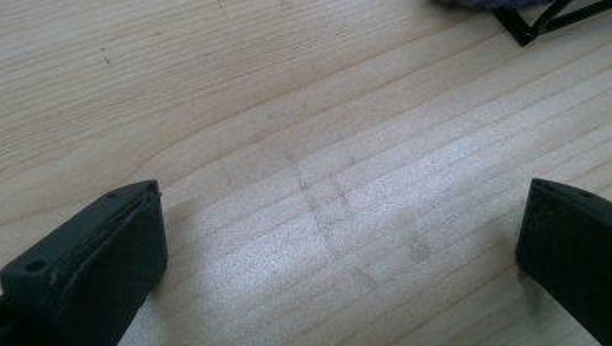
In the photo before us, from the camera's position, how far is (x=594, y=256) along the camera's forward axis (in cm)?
6.5

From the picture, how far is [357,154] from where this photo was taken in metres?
0.109

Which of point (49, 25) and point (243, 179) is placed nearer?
point (243, 179)

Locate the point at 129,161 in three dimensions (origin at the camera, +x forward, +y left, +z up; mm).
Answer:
(109, 53, 4)

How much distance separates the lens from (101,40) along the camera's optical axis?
0.412 feet

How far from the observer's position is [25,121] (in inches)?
4.50

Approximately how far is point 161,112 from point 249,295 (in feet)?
0.208

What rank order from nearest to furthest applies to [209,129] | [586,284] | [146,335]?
[586,284]
[146,335]
[209,129]

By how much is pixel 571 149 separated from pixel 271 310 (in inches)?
3.93

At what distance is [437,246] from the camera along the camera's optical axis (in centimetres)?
9.9

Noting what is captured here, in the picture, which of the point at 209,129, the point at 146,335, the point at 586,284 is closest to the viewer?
the point at 586,284

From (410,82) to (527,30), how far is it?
44mm

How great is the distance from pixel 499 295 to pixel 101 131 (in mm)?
125

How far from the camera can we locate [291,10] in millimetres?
130

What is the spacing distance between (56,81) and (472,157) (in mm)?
136

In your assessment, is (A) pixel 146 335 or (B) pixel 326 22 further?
(B) pixel 326 22

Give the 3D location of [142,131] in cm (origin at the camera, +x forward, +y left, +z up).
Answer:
(11.3, 5.1, 1.3)

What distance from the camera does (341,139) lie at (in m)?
0.111

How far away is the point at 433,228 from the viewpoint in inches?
3.98

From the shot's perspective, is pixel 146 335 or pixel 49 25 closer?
pixel 146 335

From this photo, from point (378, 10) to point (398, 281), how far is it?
0.093m

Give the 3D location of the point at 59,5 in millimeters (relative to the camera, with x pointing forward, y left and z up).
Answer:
(132, 91, 62)

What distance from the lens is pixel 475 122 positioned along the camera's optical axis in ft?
0.370
